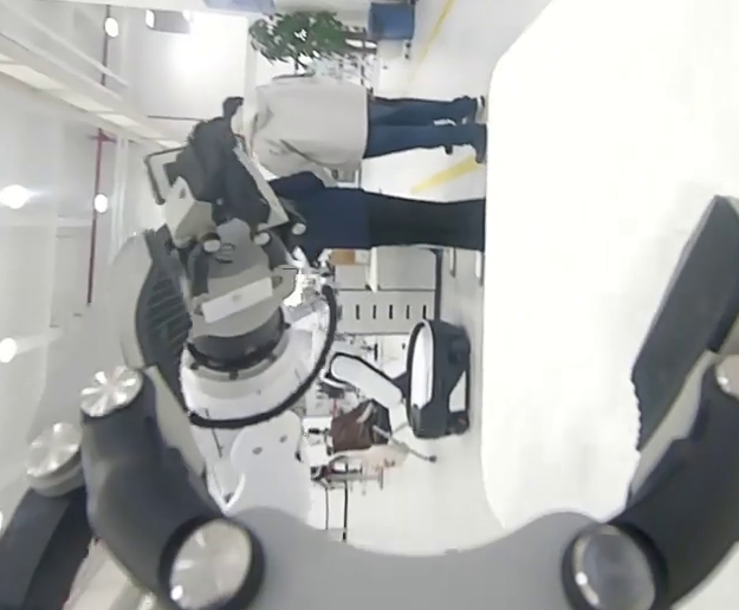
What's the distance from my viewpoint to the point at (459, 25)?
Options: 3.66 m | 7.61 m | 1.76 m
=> 3.66 m
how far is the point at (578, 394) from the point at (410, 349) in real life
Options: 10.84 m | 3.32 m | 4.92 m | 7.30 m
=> 3.32 m
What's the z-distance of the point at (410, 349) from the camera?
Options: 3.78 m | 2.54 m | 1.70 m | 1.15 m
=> 3.78 m
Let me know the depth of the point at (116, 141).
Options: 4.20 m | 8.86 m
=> 8.86 m
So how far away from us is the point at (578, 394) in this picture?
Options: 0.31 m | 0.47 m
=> 0.47 m
